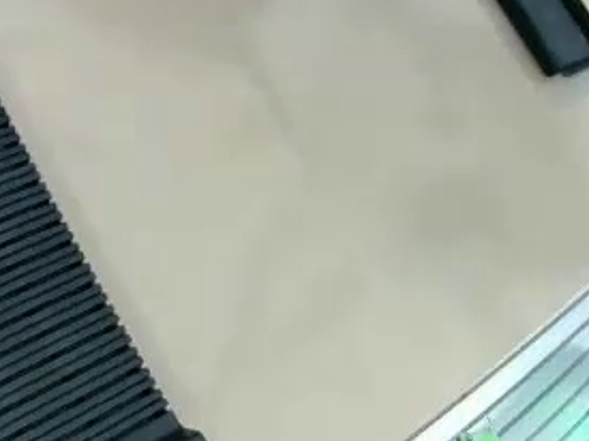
more distant: the spot at <255, 148> or the spot at <33, 240>: the spot at <255, 148>
measured distance the spot at <255, 148> to the spot at <110, 260>: 0.16 m
the spot at <110, 260> or the spot at <587, 268> nearer camera: the spot at <110, 260>
sensor-to-spot at <170, 75> distance: 0.61 m
foreground pick, the spot at <161, 300> vs the spot at <384, 157>: the spot at <161, 300>
3D dist the spot at <161, 300> to the spot at <587, 268>: 0.47 m
